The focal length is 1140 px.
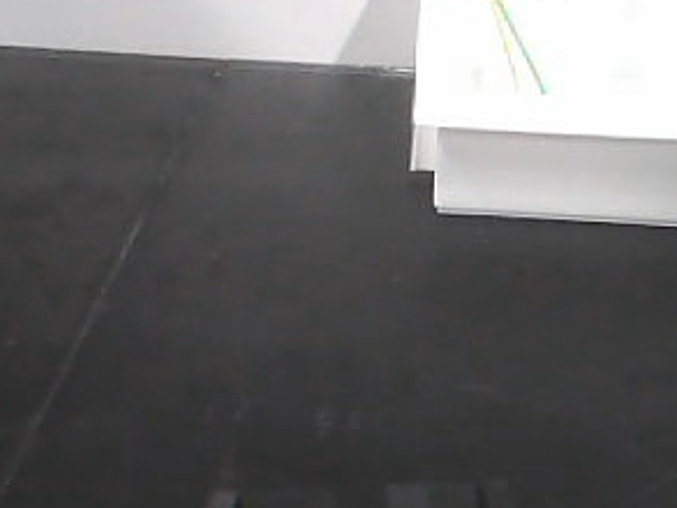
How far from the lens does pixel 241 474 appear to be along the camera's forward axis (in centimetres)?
36.6

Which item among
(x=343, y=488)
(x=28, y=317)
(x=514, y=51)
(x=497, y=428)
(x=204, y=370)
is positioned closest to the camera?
(x=343, y=488)

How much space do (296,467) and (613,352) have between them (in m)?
0.14

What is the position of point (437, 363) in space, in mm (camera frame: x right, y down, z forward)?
(37, 41, 424)

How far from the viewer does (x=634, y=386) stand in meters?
0.41

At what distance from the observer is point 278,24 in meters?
0.72

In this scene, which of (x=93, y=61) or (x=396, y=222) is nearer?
(x=396, y=222)

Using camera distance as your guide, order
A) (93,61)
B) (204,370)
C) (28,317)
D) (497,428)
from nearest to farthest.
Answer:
(497,428) < (204,370) < (28,317) < (93,61)

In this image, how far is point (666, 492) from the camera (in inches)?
14.32

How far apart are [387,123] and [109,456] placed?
1.008ft

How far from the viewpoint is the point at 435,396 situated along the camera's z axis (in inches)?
15.97

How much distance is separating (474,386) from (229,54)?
37.8 cm

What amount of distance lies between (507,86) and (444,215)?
81 mm

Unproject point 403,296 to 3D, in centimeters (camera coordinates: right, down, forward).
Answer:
(2.7, 1.8, 46.6)

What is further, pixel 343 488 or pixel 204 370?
pixel 204 370

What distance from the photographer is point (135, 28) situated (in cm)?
72.6

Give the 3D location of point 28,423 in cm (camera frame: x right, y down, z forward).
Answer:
(-10.5, 5.8, 38.8)

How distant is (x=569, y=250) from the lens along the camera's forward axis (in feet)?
1.65

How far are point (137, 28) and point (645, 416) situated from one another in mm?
448

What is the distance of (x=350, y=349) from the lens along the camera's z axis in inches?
16.96

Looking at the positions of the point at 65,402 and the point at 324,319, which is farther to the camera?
the point at 324,319

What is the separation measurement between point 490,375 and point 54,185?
248 mm

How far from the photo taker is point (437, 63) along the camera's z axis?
48.8cm
